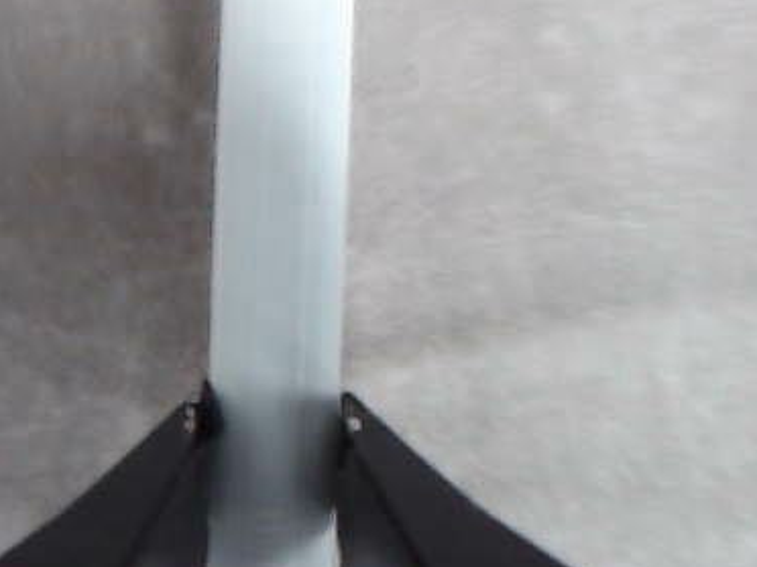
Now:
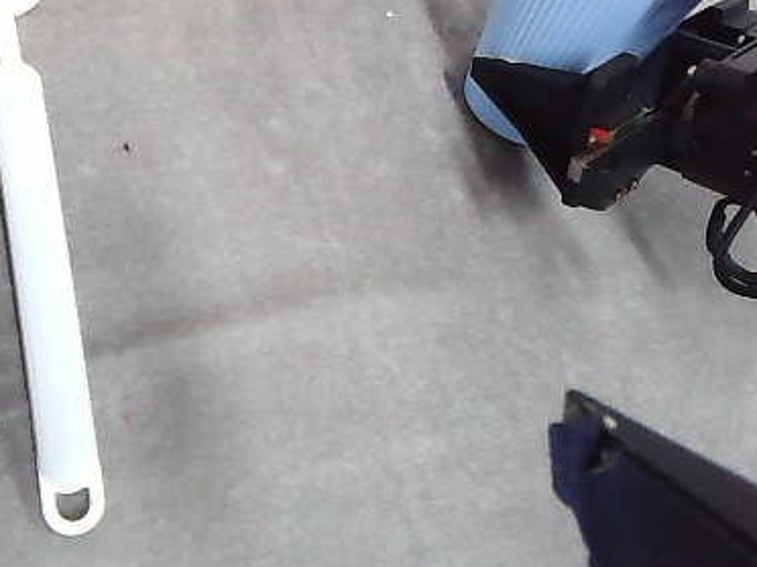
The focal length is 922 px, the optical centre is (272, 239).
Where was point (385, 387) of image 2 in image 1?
[696, 447]
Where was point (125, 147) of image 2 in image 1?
hidden
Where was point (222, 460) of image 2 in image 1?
hidden
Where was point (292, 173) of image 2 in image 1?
[572, 113]
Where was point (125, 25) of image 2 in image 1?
out of view
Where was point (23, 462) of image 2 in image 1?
hidden
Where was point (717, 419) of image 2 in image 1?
out of view
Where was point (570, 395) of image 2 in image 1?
on the gripper
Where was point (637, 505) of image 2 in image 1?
on the gripper
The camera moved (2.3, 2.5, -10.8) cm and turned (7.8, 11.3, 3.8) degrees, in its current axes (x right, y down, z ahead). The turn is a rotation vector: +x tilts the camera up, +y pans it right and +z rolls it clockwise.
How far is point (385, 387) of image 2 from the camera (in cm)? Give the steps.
Same point in image 1: (696, 447)
Lens distortion: small
Without the rotation = (696, 447) rotated by (-7.8, -11.3, -3.8) degrees = (519, 542)
Disparity in y = 542 - 387 = 155 px
Pixels from centre = 542 - 239 = 303 px
Depth = (focal length × move down - pixels from centre × move ahead) / disparity = (922 × 2.5 - 303 × (-10.8)) / 155 = (2305 - (-3272.4)) / 155 = 5577.4 / 155 = 36.0 cm
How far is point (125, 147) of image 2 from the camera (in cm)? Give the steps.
Same point in image 1: hidden, so can't triangulate
Estimated depth ≈ 36.5 cm
